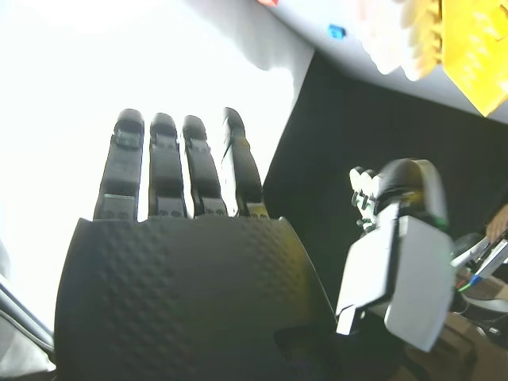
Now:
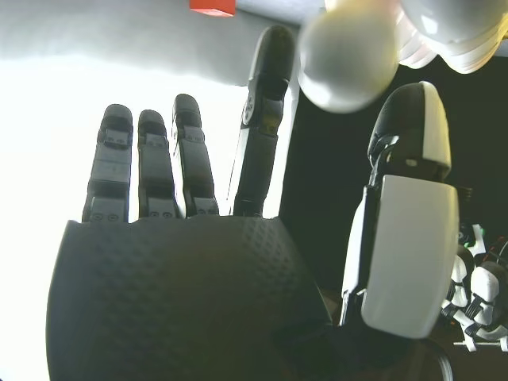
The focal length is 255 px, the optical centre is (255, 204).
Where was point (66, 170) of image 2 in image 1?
[108, 75]
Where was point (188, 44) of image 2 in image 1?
[230, 20]
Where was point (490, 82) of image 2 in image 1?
[442, 125]
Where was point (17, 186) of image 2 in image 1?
[66, 71]
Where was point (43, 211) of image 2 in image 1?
[77, 101]
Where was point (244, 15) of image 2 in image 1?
[275, 17]
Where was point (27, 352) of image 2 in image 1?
[12, 224]
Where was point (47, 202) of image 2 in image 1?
[83, 95]
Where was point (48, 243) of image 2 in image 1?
[70, 130]
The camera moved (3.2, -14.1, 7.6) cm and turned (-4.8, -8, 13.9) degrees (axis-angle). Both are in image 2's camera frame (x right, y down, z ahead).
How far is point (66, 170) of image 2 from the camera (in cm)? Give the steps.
Same point in image 1: (108, 75)
Lens distortion: too large to triangulate
Estimated depth ≈ 34.1 cm
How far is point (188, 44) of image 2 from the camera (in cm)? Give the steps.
Same point in image 1: (230, 20)
Lens distortion: too large to triangulate
Estimated depth ≈ 40.1 cm
